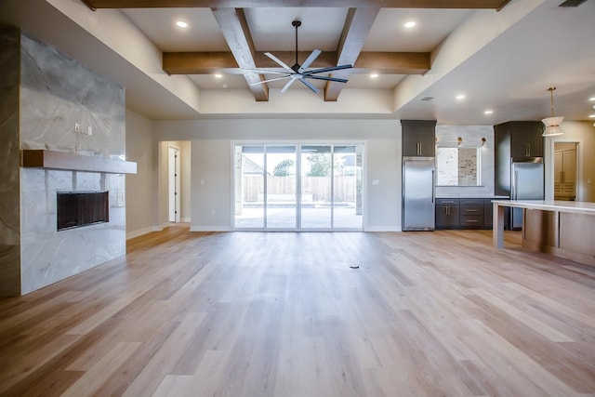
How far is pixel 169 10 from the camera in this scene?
11.2ft

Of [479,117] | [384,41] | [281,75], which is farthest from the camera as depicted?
[479,117]

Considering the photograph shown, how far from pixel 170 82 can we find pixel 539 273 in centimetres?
606

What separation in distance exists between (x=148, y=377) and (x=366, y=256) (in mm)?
3412

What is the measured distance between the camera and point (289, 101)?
20.3 feet

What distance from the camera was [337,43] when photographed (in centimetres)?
422

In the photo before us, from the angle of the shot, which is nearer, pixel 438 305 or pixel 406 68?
pixel 438 305

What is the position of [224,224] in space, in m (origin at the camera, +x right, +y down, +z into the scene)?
(-1.79, 0.64, 6.87)

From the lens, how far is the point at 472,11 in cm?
340

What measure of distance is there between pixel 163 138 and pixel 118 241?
3.38 metres

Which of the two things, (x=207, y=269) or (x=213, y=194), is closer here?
(x=207, y=269)

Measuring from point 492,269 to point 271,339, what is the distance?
10.5 feet

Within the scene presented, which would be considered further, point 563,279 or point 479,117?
point 479,117

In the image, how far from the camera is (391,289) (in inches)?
114

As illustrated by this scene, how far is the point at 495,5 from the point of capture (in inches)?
113

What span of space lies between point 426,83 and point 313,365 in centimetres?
467

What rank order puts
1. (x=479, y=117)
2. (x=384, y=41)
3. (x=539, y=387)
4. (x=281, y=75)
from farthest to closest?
(x=479, y=117) > (x=281, y=75) > (x=384, y=41) > (x=539, y=387)

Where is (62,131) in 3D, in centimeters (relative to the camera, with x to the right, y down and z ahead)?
(-277, -79, 331)

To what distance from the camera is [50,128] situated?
3.15 metres

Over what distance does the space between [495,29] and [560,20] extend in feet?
1.72

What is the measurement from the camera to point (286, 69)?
3.89 m

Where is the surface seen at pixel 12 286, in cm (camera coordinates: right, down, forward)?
(-284, 88, 279)

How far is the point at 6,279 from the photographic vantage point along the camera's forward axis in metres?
2.79
